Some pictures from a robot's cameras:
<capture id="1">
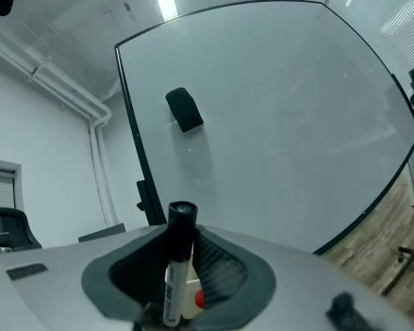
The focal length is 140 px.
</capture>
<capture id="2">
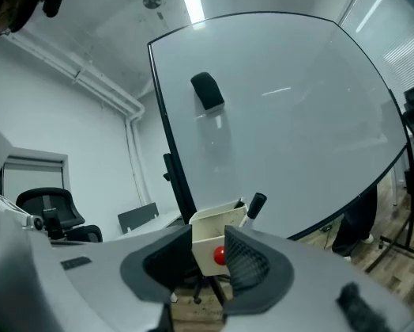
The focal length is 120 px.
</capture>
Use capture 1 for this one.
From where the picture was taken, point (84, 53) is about 54 inches away.
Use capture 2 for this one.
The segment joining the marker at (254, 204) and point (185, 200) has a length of 7 inches.
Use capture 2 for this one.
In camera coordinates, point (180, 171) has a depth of 12 inches.
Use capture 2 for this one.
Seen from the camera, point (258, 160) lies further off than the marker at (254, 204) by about 4 inches.
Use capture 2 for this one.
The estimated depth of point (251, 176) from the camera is 11 inches.
